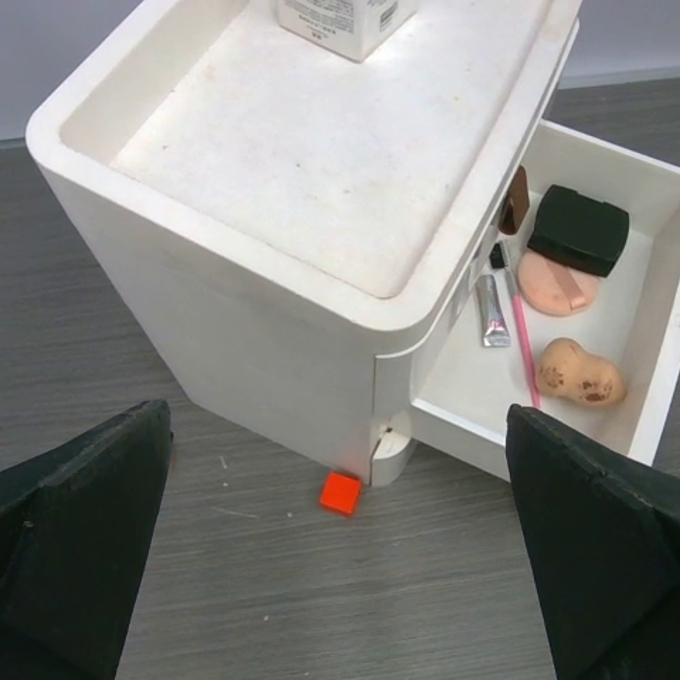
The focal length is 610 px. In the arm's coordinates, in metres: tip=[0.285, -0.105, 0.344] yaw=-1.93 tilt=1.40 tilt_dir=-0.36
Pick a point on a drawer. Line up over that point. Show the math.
Drawer: pixel (632, 329)
Where the gripper would land: (344, 599)
Gap right in the image ≈ 0.203 m
Gap up in the image ≈ 0.164 m
Image right, in the arm's axes = (cos(yaw), sin(yaw)) = (cos(-1.93), sin(-1.93)) = (-0.352, -0.936)
Image up, in the arm's axes = (-sin(yaw), cos(yaw)) = (0.936, -0.352)
Move = gap right × image right + gap up × image up = 0.203 × (-0.352, -0.936) + 0.164 × (0.936, -0.352) = (0.082, -0.248) m
New position = tip + move = (0.285, -0.105) + (0.082, -0.248) = (0.367, -0.353) m
Distance to move = √(0.082² + (-0.248)²) = 0.261 m
Lined up to begin with (within 0.02 m)? 0.261 ≥ 0.02, so no
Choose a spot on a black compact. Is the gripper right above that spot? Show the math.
Black compact: pixel (582, 225)
Where the gripper would land: (344, 599)
Gap right in the image ≈ 0.173 m
Gap up in the image ≈ 0.235 m
Image right, in the arm's axes = (cos(yaw), sin(yaw)) = (cos(-1.93), sin(-1.93)) = (-0.352, -0.936)
Image up, in the arm's axes = (-sin(yaw), cos(yaw)) = (0.936, -0.352)
Move = gap right × image right + gap up × image up = 0.173 × (-0.352, -0.936) + 0.235 × (0.936, -0.352) = (0.159, -0.245) m
New position = tip + move = (0.285, -0.105) + (0.159, -0.245) = (0.444, -0.350) m
Distance to move = √(0.159² + (-0.245)²) = 0.292 m
Lined up (within 0.02 m)? 0.292 ≥ 0.02, so no
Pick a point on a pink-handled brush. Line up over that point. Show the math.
Pink-handled brush: pixel (529, 364)
Where the gripper would land: (344, 599)
Gap right in the image ≈ 0.127 m
Gap up in the image ≈ 0.137 m
Image right, in the arm's axes = (cos(yaw), sin(yaw)) = (cos(-1.93), sin(-1.93)) = (-0.352, -0.936)
Image up, in the arm's axes = (-sin(yaw), cos(yaw)) = (0.936, -0.352)
Move = gap right × image right + gap up × image up = 0.127 × (-0.352, -0.936) + 0.137 × (0.936, -0.352) = (0.084, -0.167) m
New position = tip + move = (0.285, -0.105) + (0.084, -0.167) = (0.369, -0.272) m
Distance to move = √(0.084² + (-0.167)²) = 0.187 m
Lined up to begin with (within 0.02 m)? 0.187 ≥ 0.02, so no
